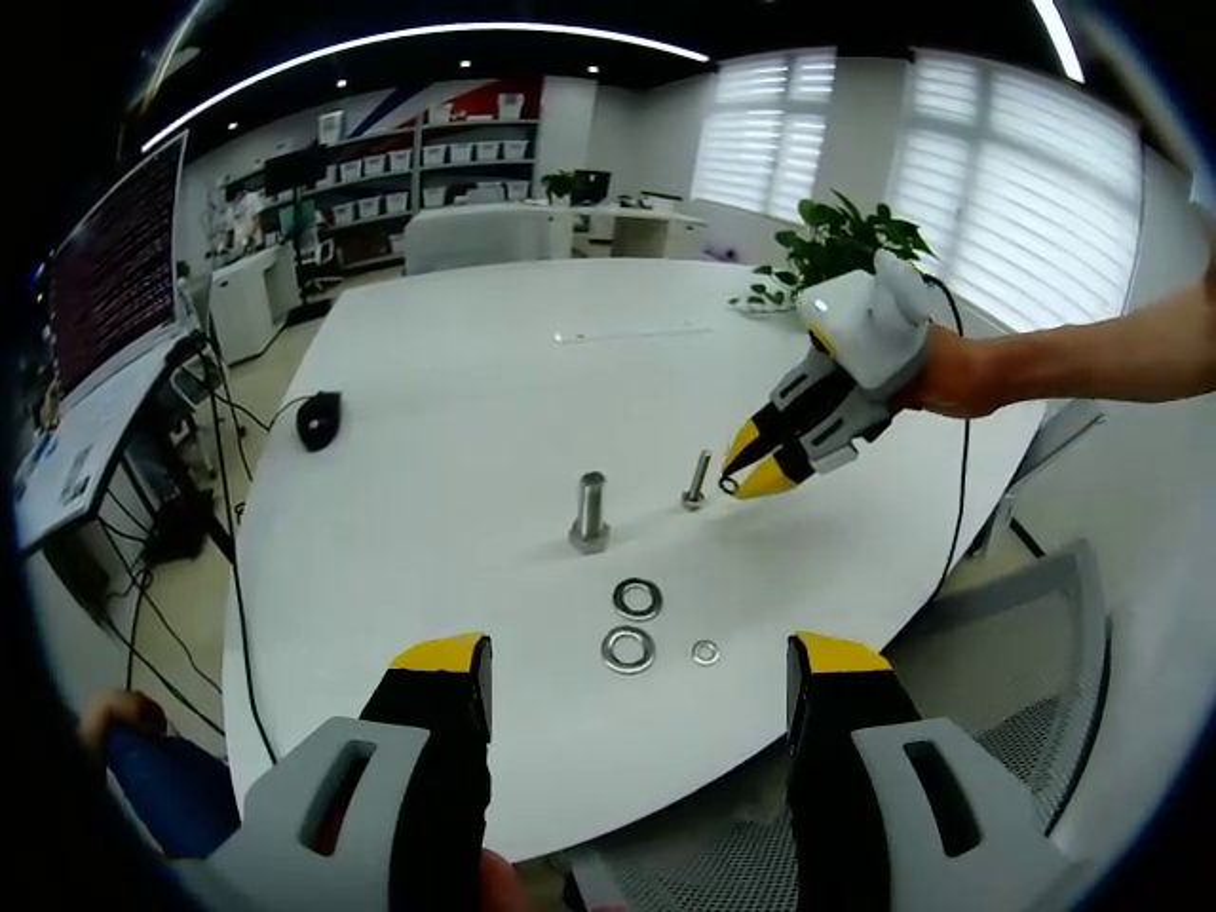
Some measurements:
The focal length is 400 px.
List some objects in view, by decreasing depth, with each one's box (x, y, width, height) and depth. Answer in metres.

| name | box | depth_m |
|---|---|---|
| white storage bin | [475, 141, 25, 21] | 3.127 |
| white storage bin | [422, 144, 24, 23] | 2.891 |
| black monitor | [572, 169, 38, 36] | 2.764 |
| green potted plant | [730, 190, 203, 120] | 0.758 |
| silver metal bolt | [680, 450, 32, 61] | 0.365 |
| black computer mouse | [296, 391, 46, 61] | 0.361 |
| silver metal bolt | [568, 471, 42, 84] | 0.309 |

